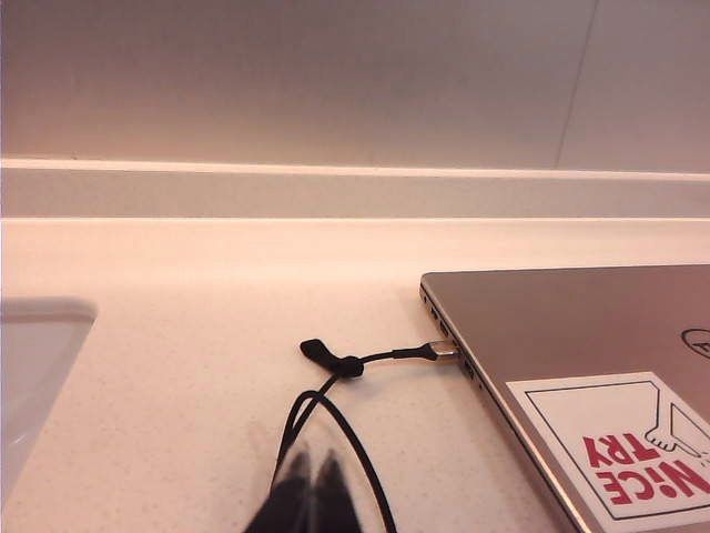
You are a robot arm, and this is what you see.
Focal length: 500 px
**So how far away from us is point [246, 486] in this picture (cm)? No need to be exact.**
23 cm

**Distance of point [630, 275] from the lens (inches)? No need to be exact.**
16 in

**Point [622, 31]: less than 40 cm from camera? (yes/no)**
no

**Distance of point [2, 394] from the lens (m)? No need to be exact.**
0.27 m

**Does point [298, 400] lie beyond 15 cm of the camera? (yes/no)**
yes

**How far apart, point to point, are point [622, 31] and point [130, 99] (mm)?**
483 mm

